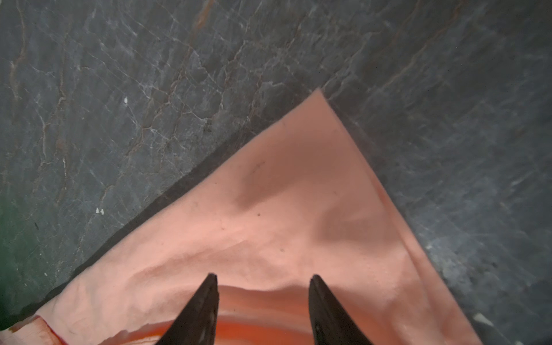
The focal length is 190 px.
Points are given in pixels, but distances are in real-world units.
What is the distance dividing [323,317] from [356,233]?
4.9 cm

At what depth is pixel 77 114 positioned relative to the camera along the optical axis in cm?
17.6

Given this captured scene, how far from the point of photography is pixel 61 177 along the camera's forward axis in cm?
20.2

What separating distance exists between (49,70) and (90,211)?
129 millimetres

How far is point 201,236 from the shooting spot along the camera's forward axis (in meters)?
0.142

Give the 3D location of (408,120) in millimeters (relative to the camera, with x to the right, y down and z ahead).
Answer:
(70, -24, 93)

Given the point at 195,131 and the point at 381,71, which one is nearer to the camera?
the point at 381,71

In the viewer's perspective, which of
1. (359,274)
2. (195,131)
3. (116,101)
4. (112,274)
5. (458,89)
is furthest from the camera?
(112,274)

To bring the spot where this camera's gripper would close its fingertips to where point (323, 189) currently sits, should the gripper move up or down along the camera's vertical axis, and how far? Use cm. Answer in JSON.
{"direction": "up", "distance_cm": 4.1}

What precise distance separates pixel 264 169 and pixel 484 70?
0.107 m

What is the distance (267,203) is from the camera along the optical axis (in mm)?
121

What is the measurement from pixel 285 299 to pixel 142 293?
137 mm

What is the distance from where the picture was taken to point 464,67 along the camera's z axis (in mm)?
83

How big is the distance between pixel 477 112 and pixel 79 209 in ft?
1.032

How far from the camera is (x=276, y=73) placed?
110 millimetres

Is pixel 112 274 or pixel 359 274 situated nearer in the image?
pixel 359 274

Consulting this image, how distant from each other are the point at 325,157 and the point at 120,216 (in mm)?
188

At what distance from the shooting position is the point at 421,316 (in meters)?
0.105

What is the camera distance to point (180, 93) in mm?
135

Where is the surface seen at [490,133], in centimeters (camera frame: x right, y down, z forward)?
(9.8, -1.6, 8.4)

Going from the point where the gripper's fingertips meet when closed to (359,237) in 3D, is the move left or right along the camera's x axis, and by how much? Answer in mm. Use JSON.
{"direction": "right", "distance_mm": 55}

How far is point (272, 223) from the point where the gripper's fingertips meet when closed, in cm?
3.6

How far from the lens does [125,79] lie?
14.9 centimetres

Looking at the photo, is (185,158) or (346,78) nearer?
(346,78)

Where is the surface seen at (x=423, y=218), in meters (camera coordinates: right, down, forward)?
(0.081, 0.021, 0.097)

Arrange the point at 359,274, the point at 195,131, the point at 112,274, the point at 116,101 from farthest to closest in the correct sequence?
1. the point at 112,274
2. the point at 116,101
3. the point at 195,131
4. the point at 359,274

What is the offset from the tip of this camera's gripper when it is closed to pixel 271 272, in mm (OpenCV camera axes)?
(6, 12, 35)
